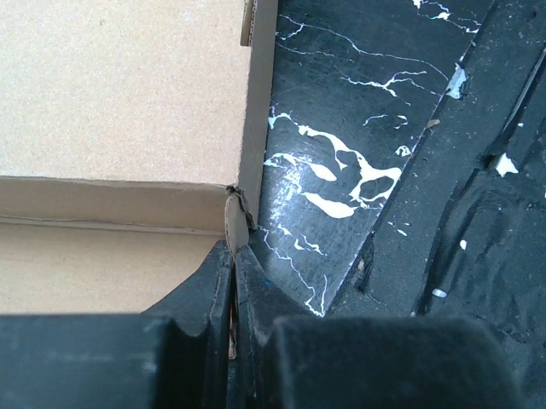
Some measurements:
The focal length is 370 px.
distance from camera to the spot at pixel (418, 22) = 22.2 cm.
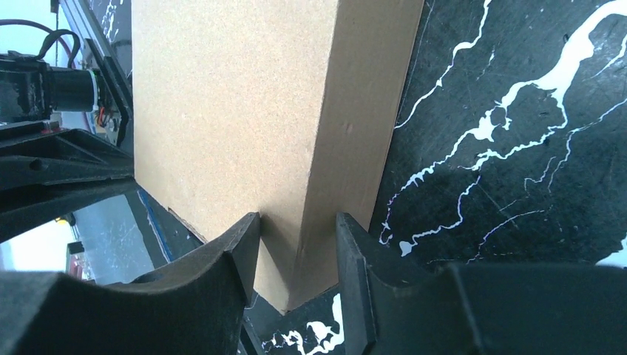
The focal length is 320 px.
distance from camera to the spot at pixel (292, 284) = 14.1 cm.
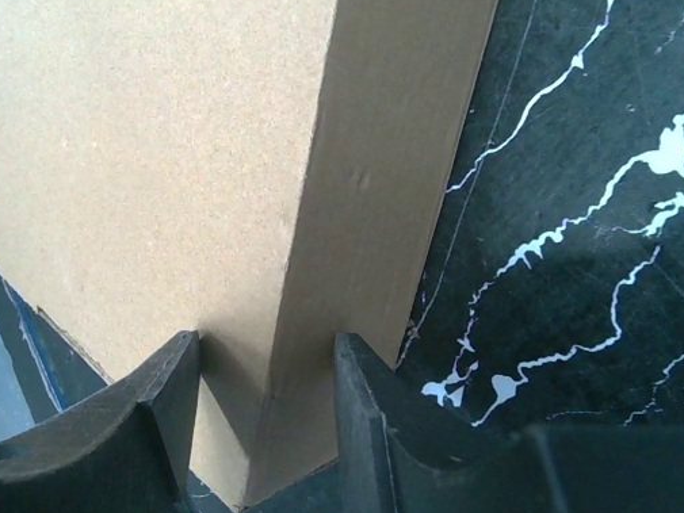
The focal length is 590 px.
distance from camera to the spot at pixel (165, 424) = 9.9 cm.
